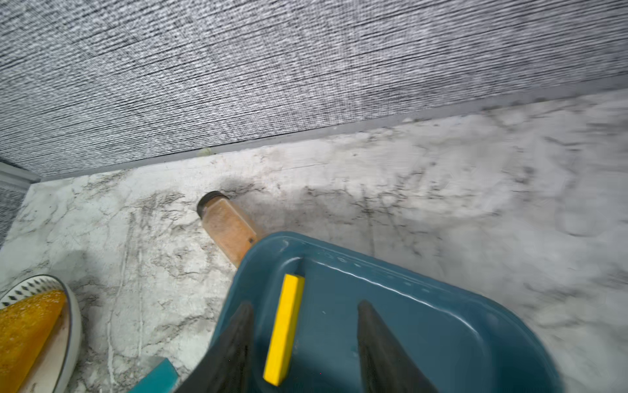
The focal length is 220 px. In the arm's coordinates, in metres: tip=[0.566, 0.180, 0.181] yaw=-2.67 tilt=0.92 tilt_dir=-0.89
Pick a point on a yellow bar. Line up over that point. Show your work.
Yellow bar: pixel (284, 329)
Where the gripper would land: (345, 306)
Gap right in the image ~ -0.057 m
Gap up in the image ~ -0.019 m
Image right, in the arm's axes = (cos(yaw), sin(yaw)) = (cos(-2.67), sin(-2.67)) = (-0.891, -0.454)
Image up, in the arm's axes = (-sin(yaw), cos(yaw)) = (0.454, -0.891)
Move = gap right * image right + gap up * image up = -0.057 * (-0.891, -0.454) + (-0.019) * (0.454, -0.891) = (0.042, 0.043) m
Goal = tip + move = (0.566, 0.180) + (0.042, 0.043) = (0.608, 0.223) m
Distance to move = sqrt(0.042**2 + 0.043**2) = 0.060 m
Lined up to begin with (within 0.02 m)? 0.060 >= 0.02, so no
